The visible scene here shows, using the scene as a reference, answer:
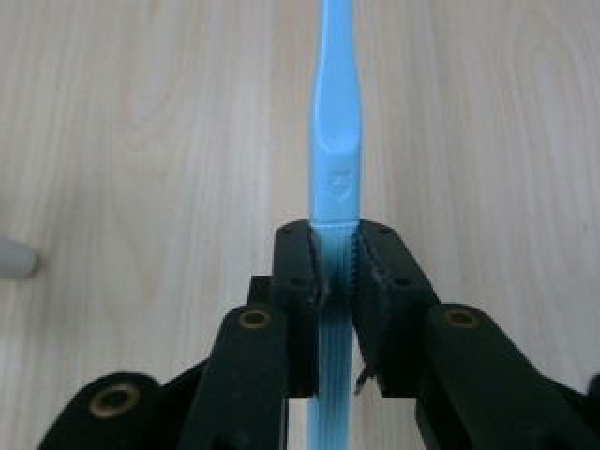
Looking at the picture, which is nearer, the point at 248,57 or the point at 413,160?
the point at 413,160

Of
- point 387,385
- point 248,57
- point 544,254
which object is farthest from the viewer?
point 248,57

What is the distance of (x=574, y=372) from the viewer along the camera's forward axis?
0.150 metres

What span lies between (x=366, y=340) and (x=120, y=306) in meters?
0.132

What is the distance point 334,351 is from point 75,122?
0.608 feet

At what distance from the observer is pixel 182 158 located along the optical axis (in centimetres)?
19.6

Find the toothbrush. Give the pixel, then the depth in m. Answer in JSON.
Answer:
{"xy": [332, 141], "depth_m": 0.092}

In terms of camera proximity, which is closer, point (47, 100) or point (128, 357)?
point (128, 357)

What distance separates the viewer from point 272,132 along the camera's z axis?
193 millimetres

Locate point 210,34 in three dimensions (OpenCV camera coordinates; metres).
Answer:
(-0.047, -0.100, 0.214)

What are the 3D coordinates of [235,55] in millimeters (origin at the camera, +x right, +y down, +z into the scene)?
(-33, -87, 208)

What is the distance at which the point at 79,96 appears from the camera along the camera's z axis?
215mm

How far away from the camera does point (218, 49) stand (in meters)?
0.211

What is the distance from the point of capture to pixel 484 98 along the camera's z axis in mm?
185

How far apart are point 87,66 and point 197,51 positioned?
63 mm

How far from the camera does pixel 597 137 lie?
0.173 meters

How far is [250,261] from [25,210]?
0.118 metres

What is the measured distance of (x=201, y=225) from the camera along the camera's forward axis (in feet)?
0.607
